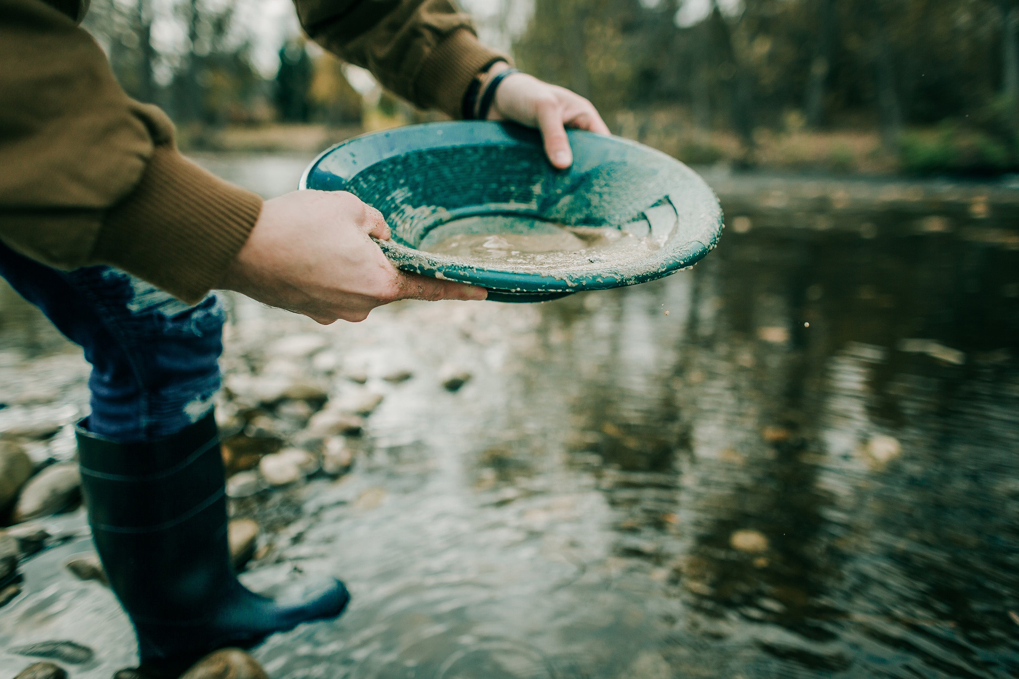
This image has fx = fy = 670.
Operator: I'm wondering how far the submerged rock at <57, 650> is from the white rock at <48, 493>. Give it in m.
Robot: 0.351 m
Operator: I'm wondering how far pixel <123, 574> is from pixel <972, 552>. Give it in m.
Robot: 1.200 m
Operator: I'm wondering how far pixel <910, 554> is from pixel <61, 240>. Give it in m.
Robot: 1.171 m
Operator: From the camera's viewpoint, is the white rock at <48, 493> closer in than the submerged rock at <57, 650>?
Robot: No
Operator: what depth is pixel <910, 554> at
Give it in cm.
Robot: 103.6 cm
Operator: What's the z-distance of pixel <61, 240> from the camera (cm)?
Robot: 53.3 cm
